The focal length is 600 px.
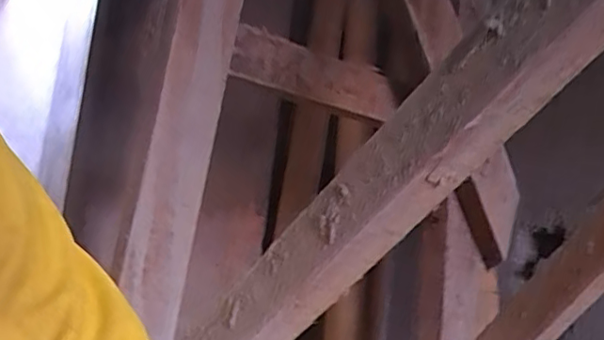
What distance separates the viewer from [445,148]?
0.348m

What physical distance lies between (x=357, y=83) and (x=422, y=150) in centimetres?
31.4

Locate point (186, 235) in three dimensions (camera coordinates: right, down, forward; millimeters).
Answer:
(-101, 57, 522)

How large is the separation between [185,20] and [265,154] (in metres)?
0.653

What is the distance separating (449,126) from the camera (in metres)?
0.358

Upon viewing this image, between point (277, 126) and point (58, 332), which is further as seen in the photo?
point (277, 126)

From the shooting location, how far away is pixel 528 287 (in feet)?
2.114

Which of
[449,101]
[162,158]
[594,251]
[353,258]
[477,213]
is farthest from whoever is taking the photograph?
[477,213]

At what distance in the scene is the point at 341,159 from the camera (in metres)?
1.058

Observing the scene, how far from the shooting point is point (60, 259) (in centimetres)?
23.2

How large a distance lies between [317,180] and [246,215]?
0.537ft

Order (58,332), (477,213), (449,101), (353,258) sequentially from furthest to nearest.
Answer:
(477,213) > (353,258) > (449,101) > (58,332)

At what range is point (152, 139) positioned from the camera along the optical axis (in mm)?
504

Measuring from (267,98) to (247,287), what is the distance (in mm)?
701

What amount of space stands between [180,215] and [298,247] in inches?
5.62

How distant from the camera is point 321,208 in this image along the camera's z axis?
417 mm

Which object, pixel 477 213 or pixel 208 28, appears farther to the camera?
pixel 477 213

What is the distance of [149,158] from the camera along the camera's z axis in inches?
19.98

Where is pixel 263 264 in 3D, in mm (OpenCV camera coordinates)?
(-29, 72, 455)

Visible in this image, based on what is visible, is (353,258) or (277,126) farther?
(277,126)

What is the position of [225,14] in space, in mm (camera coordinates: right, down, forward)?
(-71, -144, 551)

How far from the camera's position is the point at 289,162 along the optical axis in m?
1.156

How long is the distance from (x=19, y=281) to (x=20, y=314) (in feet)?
0.038
